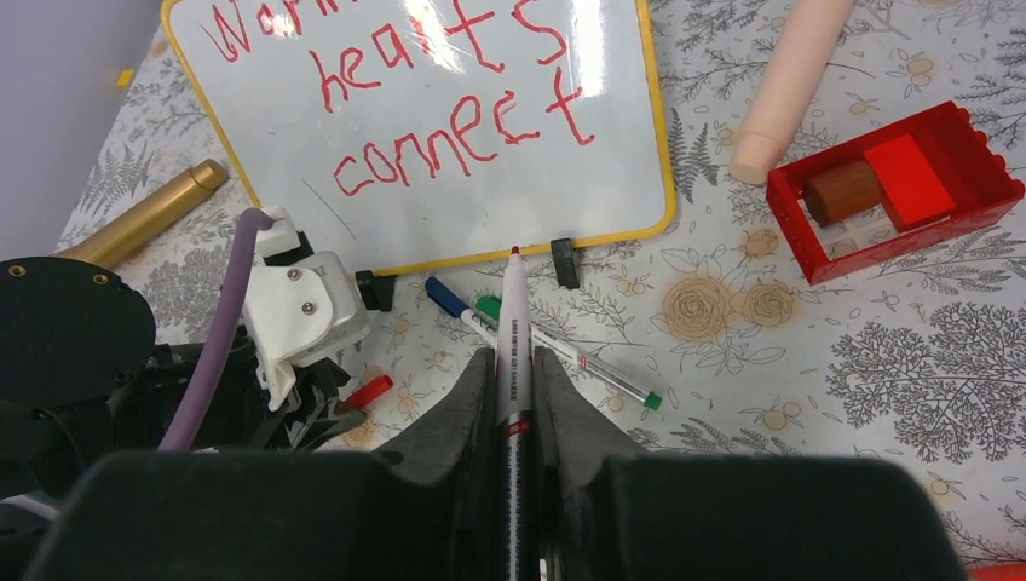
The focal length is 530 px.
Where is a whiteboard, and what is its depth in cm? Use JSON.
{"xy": [443, 126], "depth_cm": 32.4}
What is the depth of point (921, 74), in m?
0.32
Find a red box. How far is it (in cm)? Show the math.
Location: (985, 193)
Edge pixels: (872, 132), (918, 250)
Apparent size = sqrt((918 - 872)**2 + (250 - 132)**2) = 127 px
True size ~ 6.9 cm
Depth = focal length * true size / apparent size = 530 * 6.9 / 127 = 28.8 cm
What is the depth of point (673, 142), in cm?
36.3
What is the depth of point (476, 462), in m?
0.08
